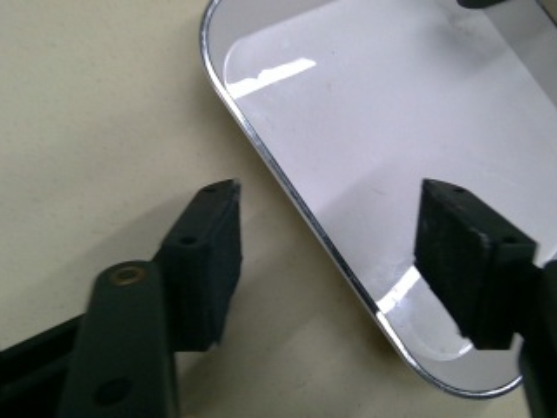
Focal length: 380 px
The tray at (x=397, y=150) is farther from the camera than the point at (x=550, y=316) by eight centimetres.
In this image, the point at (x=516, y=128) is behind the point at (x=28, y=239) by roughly six centimetres.
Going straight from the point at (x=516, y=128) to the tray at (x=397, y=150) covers seven centimetres.
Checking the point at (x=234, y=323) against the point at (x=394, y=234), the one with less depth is the point at (x=234, y=323).
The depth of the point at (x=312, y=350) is eleven centimetres.
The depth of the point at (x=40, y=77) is twelve centimetres.
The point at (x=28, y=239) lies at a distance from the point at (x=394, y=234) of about eleven centimetres.
